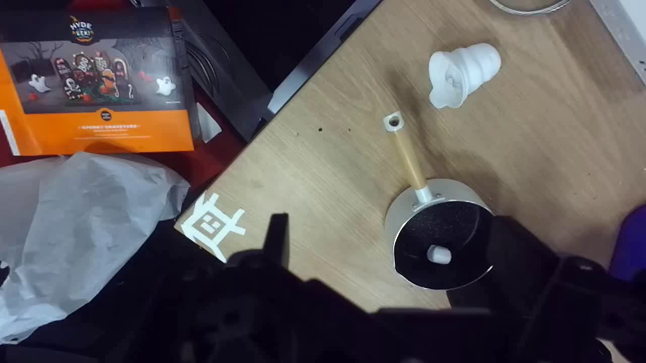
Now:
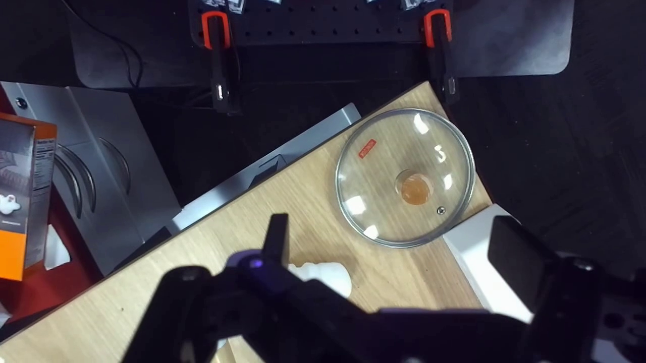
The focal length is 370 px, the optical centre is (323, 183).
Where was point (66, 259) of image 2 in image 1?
[218, 129]
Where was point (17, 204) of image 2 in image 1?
[173, 85]
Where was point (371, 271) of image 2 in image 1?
[512, 48]
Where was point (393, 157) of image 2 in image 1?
out of view
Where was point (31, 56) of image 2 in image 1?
out of view
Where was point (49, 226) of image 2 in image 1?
[197, 104]
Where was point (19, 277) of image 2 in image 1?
[191, 147]
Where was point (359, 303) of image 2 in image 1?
[502, 83]
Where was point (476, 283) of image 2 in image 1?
[629, 25]
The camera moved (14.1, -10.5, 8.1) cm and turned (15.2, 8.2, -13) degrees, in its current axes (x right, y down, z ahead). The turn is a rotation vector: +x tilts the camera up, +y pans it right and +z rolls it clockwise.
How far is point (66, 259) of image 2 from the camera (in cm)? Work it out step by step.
Same point in image 1: (218, 129)
Lens distortion: small
Without the rotation = (218, 129) rotated by (-15.2, -8.2, 13) degrees = (164, 197)
Disparity in x = 164 - 66 = 98 px
Pixels from centre = 164 - 323 = -159 px
Depth = (focal length × move right - pixels from centre × move ahead) / disparity = (370 × 14.1 - (-159) × 8.1) / 98 = (5217 - (-1287.9)) / 98 = 6504.9 / 98 = 66.4 cm
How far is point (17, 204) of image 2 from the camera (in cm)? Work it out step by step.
Same point in image 1: (173, 85)
Lens distortion: small
Without the rotation = (173, 85) rotated by (-15.2, -8.2, 13) degrees = (132, 144)
Disparity in x = 132 - 17 = 115 px
Pixels from centre = 132 - 323 = -191 px
Depth = (focal length × move right - pixels from centre × move ahead) / disparity = (370 × 14.1 - (-191) × 8.1) / 115 = (5217 - (-1547.1)) / 115 = 6764.1 / 115 = 58.8 cm
